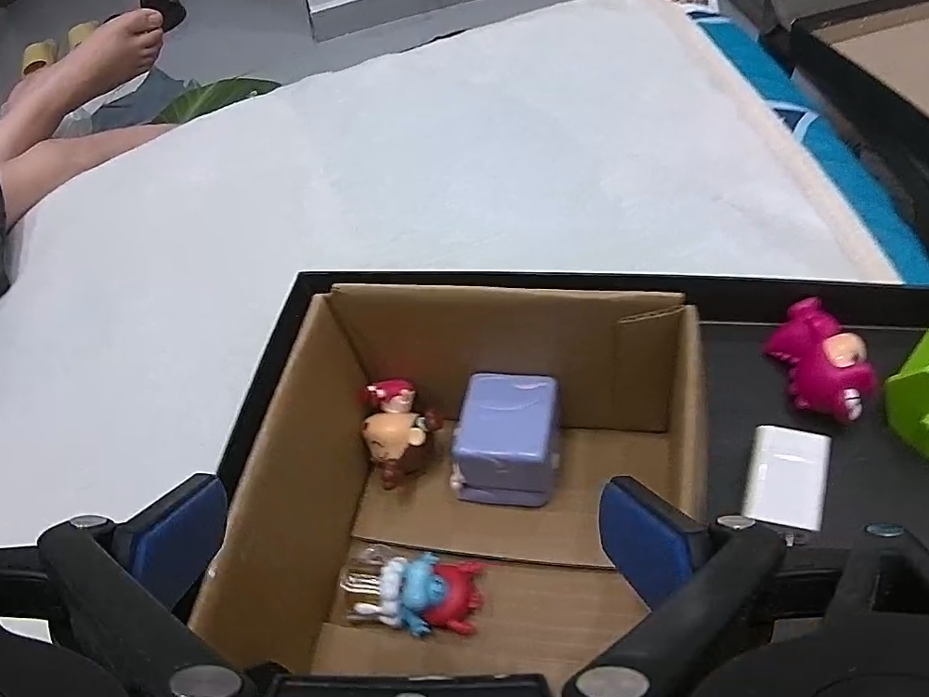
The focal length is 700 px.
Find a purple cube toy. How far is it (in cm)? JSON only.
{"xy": [507, 424], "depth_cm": 28.1}
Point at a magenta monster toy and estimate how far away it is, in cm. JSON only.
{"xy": [832, 377], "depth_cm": 27.6}
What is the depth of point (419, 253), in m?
0.419
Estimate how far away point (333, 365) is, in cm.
29.2
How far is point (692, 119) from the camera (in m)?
0.431
